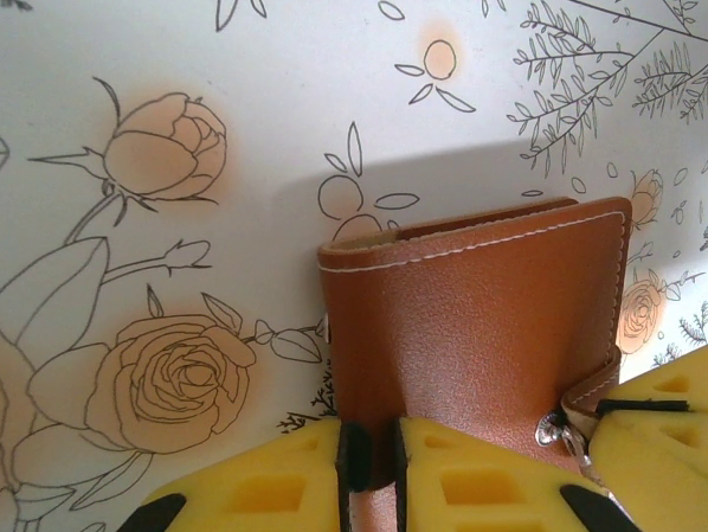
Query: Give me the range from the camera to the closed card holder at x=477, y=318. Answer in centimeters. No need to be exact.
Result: 9 centimeters.
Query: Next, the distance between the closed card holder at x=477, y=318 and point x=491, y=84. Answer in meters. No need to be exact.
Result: 0.05 meters.
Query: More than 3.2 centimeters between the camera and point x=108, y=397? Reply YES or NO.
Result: YES.
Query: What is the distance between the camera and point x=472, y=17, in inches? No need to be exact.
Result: 4 inches.
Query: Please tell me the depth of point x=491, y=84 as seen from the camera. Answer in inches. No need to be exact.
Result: 4 inches.
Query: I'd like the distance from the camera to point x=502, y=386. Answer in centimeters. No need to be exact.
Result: 10 centimeters.
